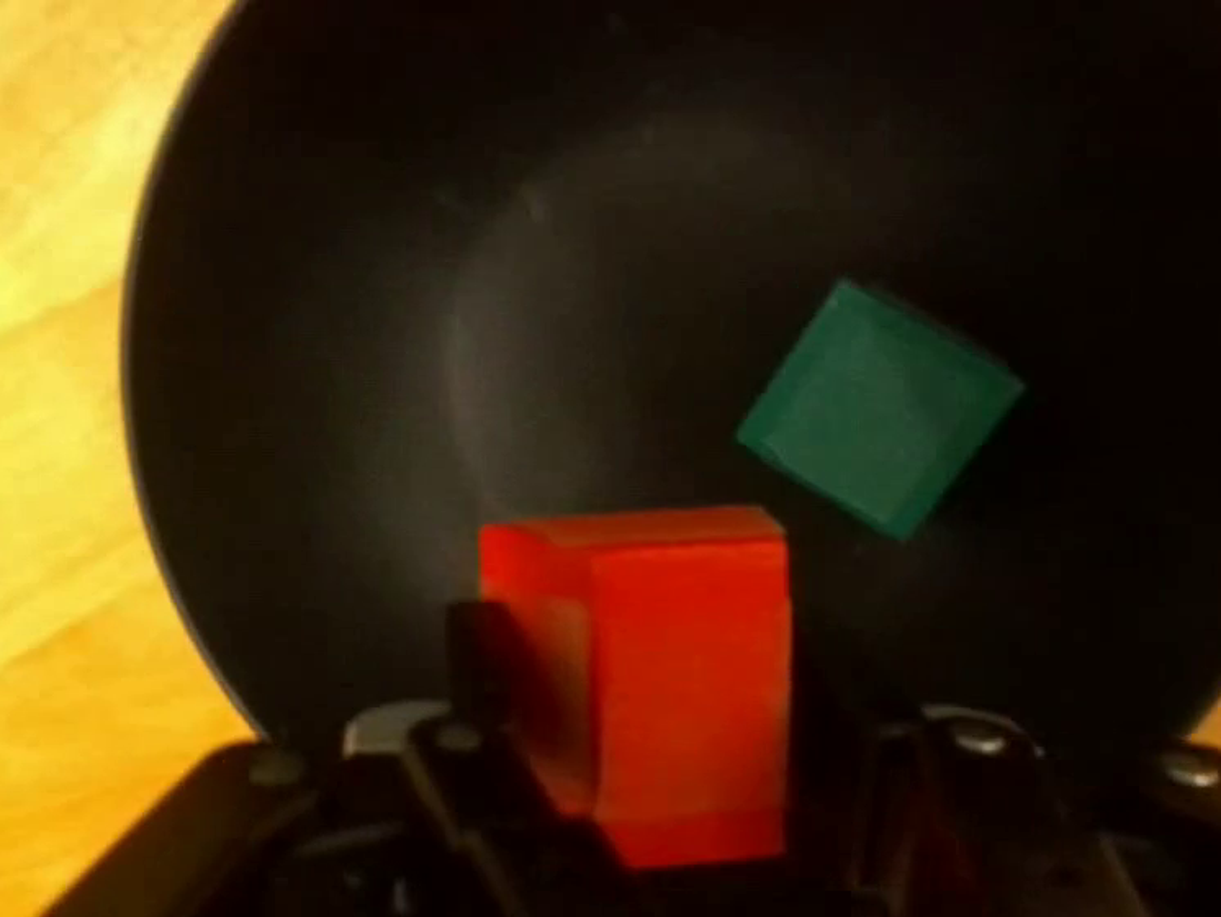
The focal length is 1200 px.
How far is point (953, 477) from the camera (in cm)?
19.5
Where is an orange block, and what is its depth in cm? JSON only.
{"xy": [689, 688], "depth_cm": 13.9}
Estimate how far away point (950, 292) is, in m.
0.21
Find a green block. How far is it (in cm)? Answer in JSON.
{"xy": [881, 408], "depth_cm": 19.6}
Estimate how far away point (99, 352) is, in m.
0.27
